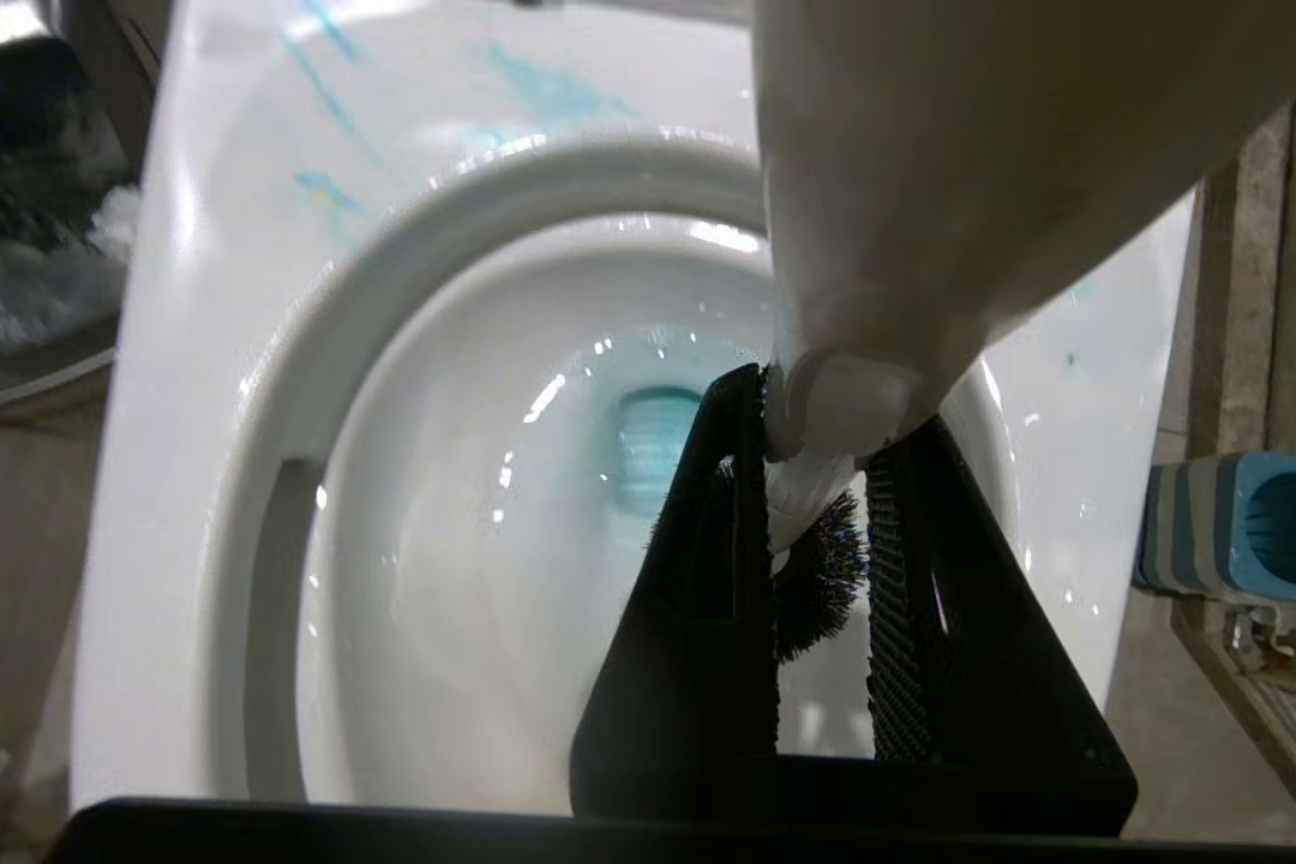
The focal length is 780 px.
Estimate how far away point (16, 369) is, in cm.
39.8
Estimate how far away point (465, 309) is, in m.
0.356
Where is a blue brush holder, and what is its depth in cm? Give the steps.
Pixel: (1259, 517)
Edges: (1251, 598), (1261, 452)
Size in pixels = √((1261 - 1251)² + (598 - 452)²) = 146 px
Actual size ≈ 10.2 cm
Distance from the camera = focal length · actual size / size in pixels = 780 · 10.2 / 146 = 54.5 cm
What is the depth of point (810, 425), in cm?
10.1
